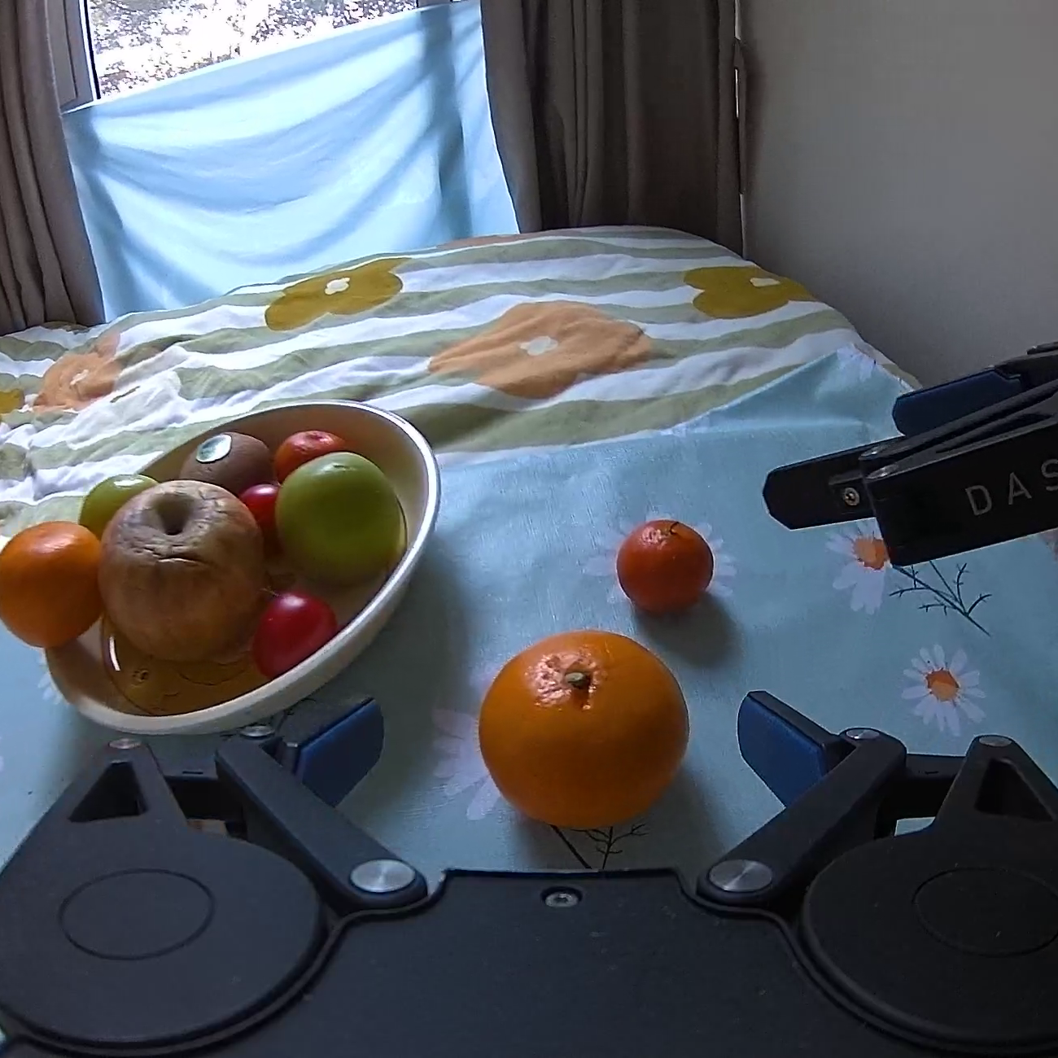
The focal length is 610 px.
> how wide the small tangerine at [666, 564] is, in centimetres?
~3.7 centimetres
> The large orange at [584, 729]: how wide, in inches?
~2.4 inches
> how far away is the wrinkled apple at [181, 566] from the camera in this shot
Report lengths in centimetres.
~18.3 centimetres
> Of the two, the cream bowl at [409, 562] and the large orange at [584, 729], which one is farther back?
the cream bowl
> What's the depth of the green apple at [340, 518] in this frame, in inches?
~8.8 inches
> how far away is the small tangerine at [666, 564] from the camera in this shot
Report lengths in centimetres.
~22.2 centimetres
